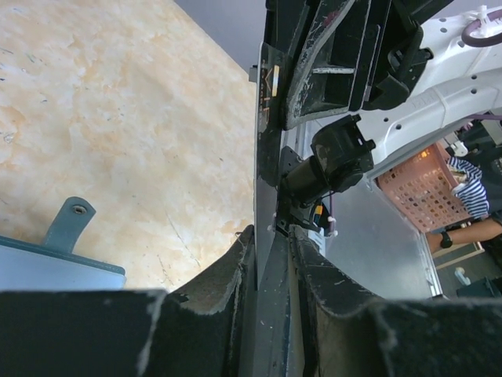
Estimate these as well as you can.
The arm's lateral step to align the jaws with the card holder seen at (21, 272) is 16 cm to the left.
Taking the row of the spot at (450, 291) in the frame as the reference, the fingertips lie above it.
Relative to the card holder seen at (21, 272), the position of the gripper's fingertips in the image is higher.
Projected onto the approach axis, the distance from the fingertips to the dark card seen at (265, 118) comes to 3 cm.
